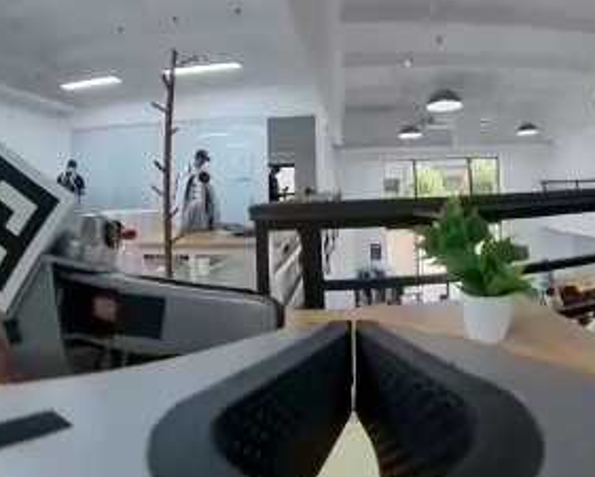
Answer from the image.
> From where this photo was taken, how far away is point (519, 15)?
3.21 meters.
> From where this photo was taken, how far away is point (142, 77)?
5.42 meters.
> From where this photo was taken, how far away is point (519, 344)?
0.52 meters.
> From where this photo was taken, how far away is point (87, 111)?
5.75 meters.
> From where this photo was taken, how far away is point (519, 37)?
3.63 meters.
> From where this photo was taken, how far away is point (229, 30)?
4.43 meters.
> How far does point (102, 113) lie from the point of view of this shot?
5.71 meters.
